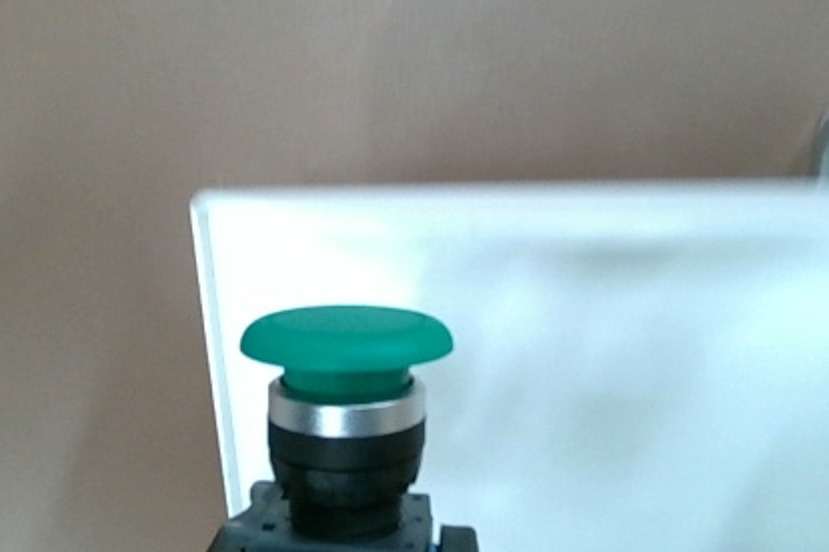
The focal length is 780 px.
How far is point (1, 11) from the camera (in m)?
0.300
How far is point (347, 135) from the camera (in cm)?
29.9
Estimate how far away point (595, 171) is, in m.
0.292
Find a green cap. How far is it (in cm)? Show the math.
Position in the image: (341, 353)
Endpoints: (247, 355), (443, 355)
Size in the image = 443 − 247 = 196 px
True size ≈ 3.4 cm
Distance = focal length × true size / size in the image = 780 × 3.4 / 196 = 13.5 cm
